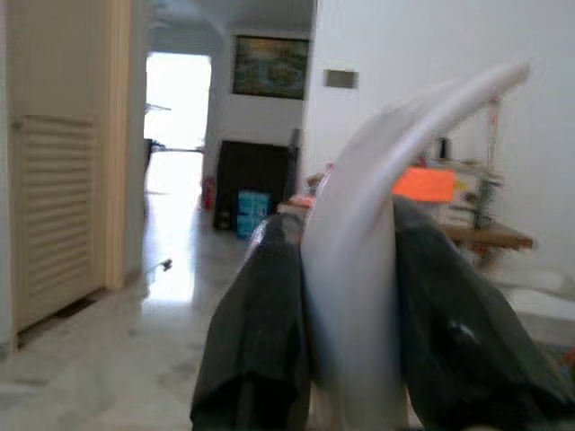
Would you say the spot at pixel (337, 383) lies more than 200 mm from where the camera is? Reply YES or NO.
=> NO
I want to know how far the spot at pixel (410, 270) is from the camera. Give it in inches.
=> 2.5
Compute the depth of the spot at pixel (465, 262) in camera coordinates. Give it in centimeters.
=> 6.4
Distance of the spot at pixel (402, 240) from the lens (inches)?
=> 2.7
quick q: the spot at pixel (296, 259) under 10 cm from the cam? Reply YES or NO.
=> YES
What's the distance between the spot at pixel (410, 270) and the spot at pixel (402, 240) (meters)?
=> 0.007
